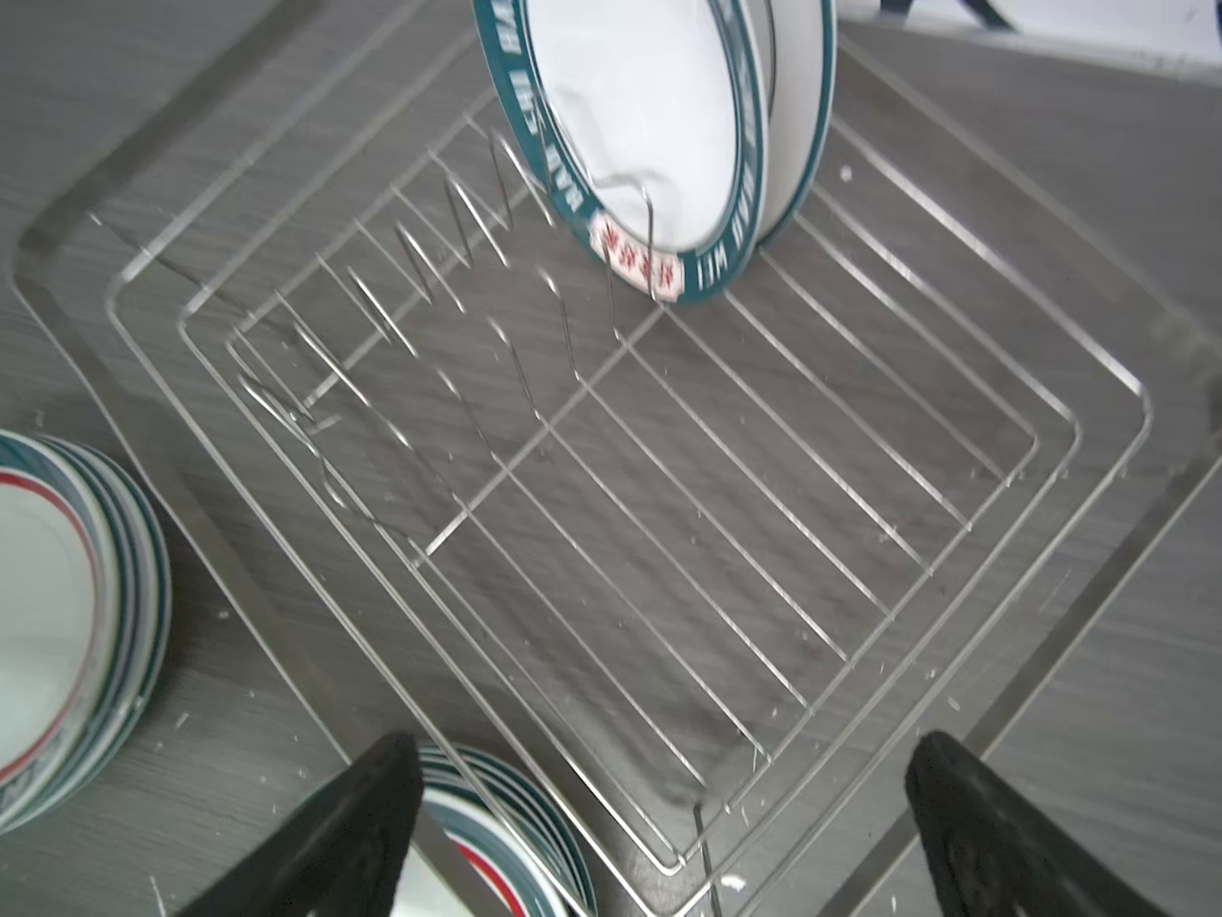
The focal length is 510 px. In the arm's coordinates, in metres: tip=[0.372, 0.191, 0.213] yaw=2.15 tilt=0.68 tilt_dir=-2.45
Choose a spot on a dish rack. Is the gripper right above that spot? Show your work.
Dish rack: at (683, 549)
Where the gripper would land: (697, 636)
Gap right in the picture ≈ -0.006 m
Gap up in the picture ≈ 0.045 m
Picture right, in the arm's axes = (cos(yaw), sin(yaw)) = (cos(2.15), sin(2.15)) = (-0.547, 0.837)
Picture up, in the arm's axes = (-sin(yaw), cos(yaw)) = (-0.837, -0.547)
Move = gap right × picture right + gap up × picture up = -0.006 × (-0.547, 0.837) + 0.045 × (-0.837, -0.547) = (-0.034, -0.030) m
Target = tip + move = (0.372, 0.191) + (-0.034, -0.030) = (0.338, 0.161) m
Distance to move = √((-0.034)² + (-0.030)²) = 0.045 m
Lined up (within 0.02 m)? 0.045 ≥ 0.02, so no
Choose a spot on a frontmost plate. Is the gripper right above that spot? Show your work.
Frontmost plate: at (703, 262)
Where the gripper would land: (697, 636)
Gap right in the picture ≈ 0.008 m
Gap up in the picture ≈ 0.170 m
Picture right, in the arm's axes = (cos(yaw), sin(yaw)) = (cos(2.15), sin(2.15)) = (-0.547, 0.837)
Picture up, in the arm's axes = (-sin(yaw), cos(yaw)) = (-0.837, -0.547)
Move = gap right × picture right + gap up × picture up = 0.008 × (-0.547, 0.837) + 0.170 × (-0.837, -0.547) = (-0.147, -0.086) m
Target = tip + move = (0.372, 0.191) + (-0.147, -0.086) = (0.225, 0.105) m
Distance to move = √((-0.147)² + (-0.086)²) = 0.170 m
Lined up (within 0.02 m)? 0.170 ≥ 0.02, so no
